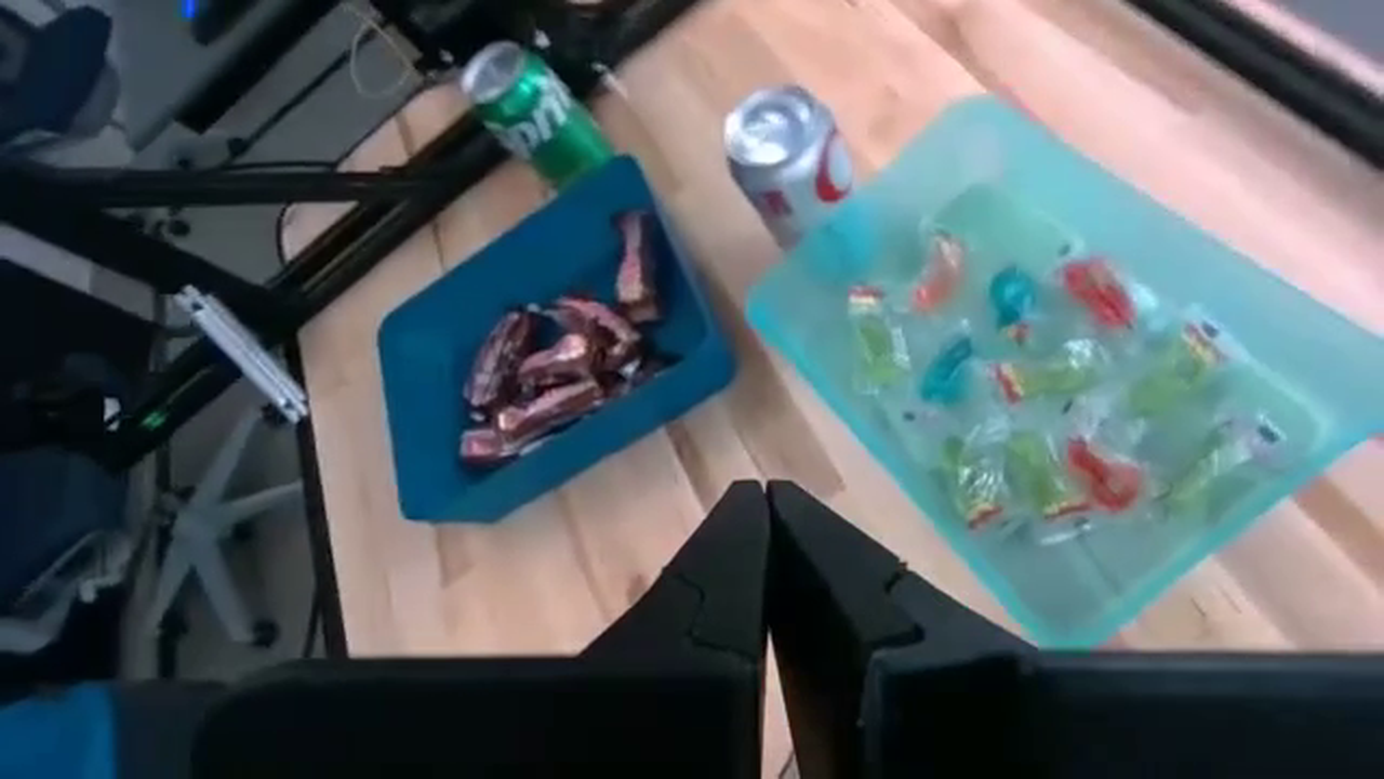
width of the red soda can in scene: 6.1 cm.
